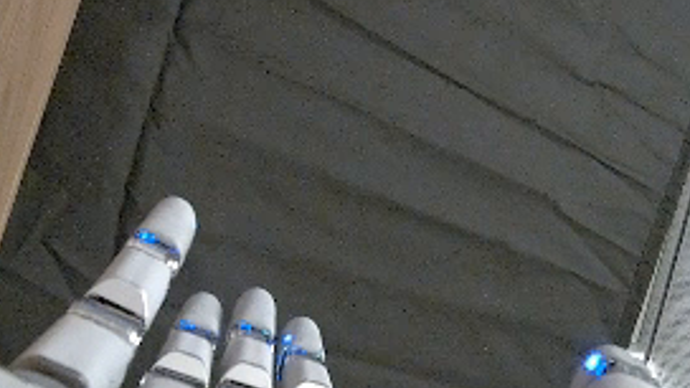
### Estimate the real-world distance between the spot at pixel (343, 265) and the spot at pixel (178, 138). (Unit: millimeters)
243

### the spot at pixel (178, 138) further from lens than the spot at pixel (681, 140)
no

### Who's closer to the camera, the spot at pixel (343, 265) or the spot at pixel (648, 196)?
spot at pixel (343, 265)

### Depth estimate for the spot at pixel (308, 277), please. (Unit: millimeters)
712

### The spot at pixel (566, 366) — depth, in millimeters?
841

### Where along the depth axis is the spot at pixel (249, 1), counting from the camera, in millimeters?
707

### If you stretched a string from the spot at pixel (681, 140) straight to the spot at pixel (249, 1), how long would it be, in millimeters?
686

